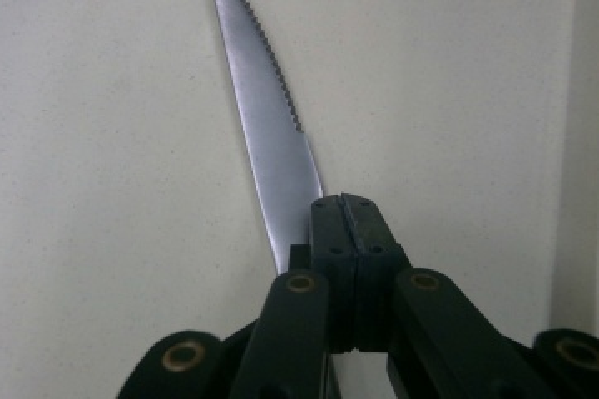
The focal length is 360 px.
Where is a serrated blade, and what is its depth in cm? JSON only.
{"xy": [288, 183], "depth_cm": 10.7}
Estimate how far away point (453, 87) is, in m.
0.135
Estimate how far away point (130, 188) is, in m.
0.125
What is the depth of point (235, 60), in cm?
13.3
